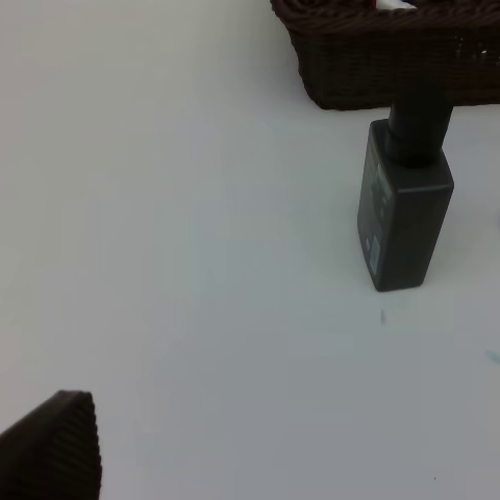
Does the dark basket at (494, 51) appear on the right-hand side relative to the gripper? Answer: yes
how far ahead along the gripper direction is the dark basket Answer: The dark basket is 0.384 meters ahead.
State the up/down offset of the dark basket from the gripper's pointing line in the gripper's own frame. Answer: Jog 0.030 meters up.
